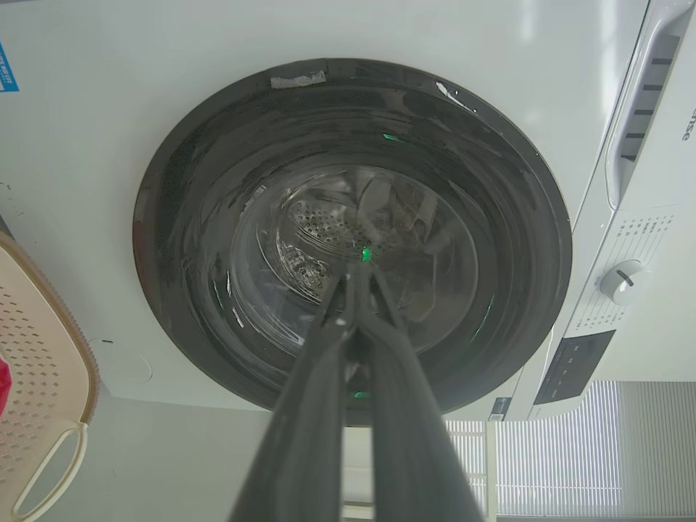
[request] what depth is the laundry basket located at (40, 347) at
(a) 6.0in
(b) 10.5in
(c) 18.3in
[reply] c
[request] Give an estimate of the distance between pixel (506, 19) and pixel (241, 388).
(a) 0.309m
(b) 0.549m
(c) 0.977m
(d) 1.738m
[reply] b
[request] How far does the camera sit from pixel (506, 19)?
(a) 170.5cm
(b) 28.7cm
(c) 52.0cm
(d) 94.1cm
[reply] b
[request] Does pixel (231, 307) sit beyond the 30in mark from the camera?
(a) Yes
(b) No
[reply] b
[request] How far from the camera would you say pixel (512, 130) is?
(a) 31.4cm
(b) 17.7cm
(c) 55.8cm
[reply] a
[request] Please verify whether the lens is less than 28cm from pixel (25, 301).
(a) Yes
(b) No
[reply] b
